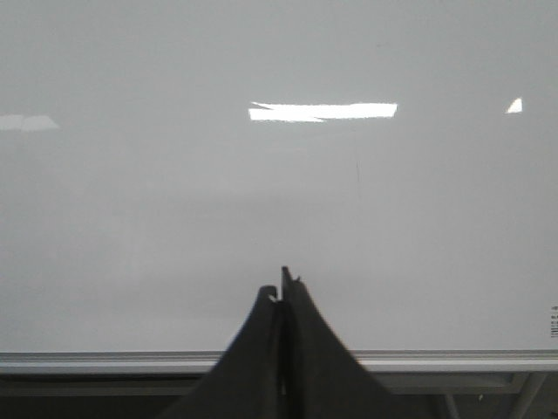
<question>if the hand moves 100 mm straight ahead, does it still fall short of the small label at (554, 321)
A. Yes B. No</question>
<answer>A</answer>
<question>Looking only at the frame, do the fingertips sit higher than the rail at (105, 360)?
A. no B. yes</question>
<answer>B</answer>
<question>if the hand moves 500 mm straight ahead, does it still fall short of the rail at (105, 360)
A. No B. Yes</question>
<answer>A</answer>
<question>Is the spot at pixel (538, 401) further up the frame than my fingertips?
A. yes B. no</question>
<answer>B</answer>
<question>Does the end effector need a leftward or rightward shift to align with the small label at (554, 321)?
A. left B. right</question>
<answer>B</answer>
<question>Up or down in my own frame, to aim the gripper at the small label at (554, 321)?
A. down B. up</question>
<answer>A</answer>
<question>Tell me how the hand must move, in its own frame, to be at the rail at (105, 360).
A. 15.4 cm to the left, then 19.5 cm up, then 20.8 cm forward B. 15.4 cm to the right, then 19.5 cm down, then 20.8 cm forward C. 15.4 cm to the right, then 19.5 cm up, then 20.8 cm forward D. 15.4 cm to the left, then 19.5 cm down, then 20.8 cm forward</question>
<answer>D</answer>
